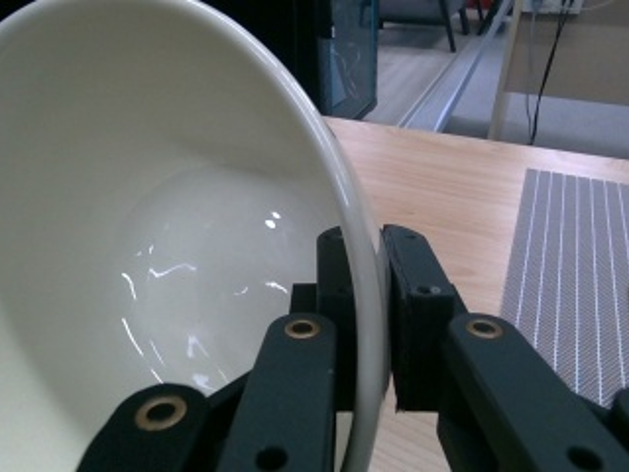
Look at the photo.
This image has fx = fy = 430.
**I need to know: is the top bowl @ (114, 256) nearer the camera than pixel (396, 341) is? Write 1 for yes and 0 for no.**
0

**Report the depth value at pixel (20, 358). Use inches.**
It's 5.6 in away.

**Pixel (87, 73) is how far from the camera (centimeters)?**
12.1 cm or so.

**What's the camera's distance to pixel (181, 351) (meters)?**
Maybe 0.155 m.

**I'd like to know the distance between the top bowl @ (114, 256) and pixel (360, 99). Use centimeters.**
About 188.1 cm, straight-line.

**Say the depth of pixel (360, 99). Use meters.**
Pixel (360, 99) sits about 1.914 m away.

